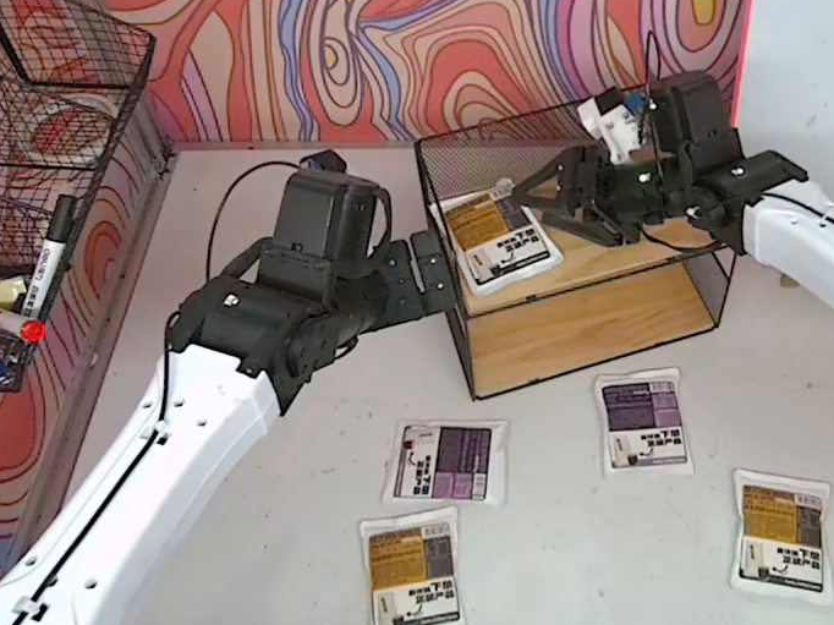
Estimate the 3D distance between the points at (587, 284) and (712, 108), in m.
0.23
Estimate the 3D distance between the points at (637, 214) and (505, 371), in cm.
27.4
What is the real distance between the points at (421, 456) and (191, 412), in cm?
46.7
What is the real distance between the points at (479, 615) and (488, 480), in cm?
12.8
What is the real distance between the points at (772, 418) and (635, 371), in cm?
15.7
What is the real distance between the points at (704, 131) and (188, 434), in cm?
47.4
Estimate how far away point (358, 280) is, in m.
0.66
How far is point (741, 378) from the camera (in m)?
1.00
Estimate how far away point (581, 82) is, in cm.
119.6
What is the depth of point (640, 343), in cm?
102.1
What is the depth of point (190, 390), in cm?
49.6
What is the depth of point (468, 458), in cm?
92.8
